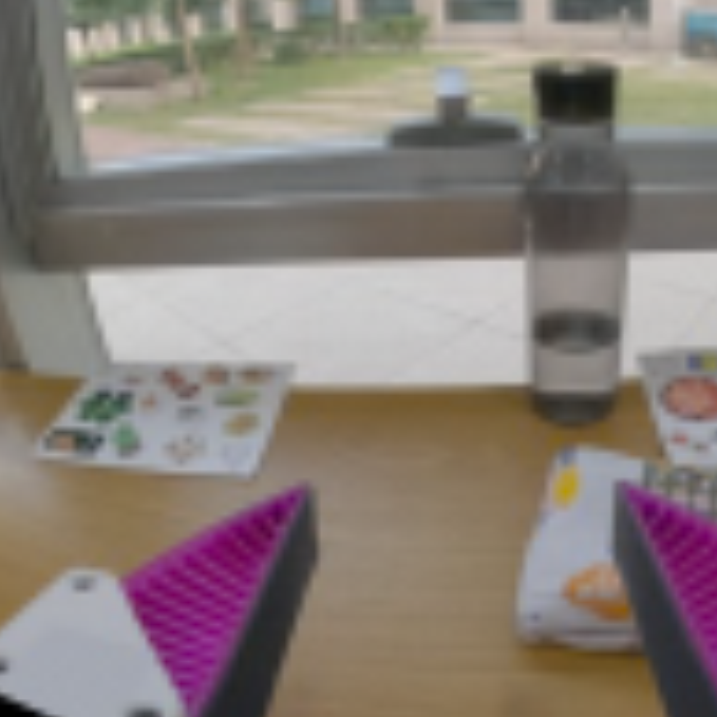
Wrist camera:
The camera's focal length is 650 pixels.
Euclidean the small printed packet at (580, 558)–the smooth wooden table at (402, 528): 11.9 cm
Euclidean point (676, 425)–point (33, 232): 62.1 cm
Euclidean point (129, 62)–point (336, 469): 43.6 cm
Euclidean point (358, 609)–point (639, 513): 24.9 cm
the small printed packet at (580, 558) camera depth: 31.9 cm
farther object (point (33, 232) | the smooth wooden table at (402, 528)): Point (33, 232)
